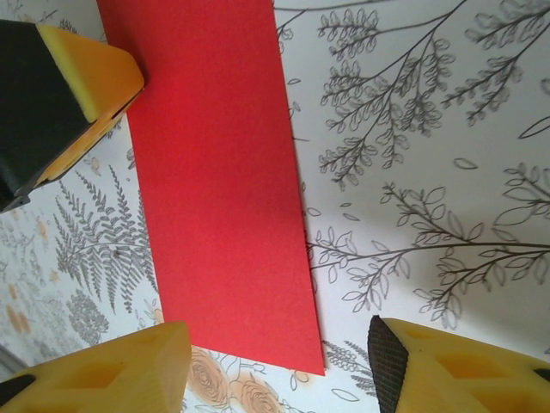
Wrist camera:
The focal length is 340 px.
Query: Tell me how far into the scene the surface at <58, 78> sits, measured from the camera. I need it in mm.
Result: 117 mm
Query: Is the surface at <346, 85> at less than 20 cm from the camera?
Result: yes
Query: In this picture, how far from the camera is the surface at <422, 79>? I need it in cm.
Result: 9.0 cm
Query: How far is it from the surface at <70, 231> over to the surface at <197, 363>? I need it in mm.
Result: 140 mm
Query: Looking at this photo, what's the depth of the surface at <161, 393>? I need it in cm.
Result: 7.0 cm
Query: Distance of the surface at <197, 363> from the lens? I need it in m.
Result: 0.191 m
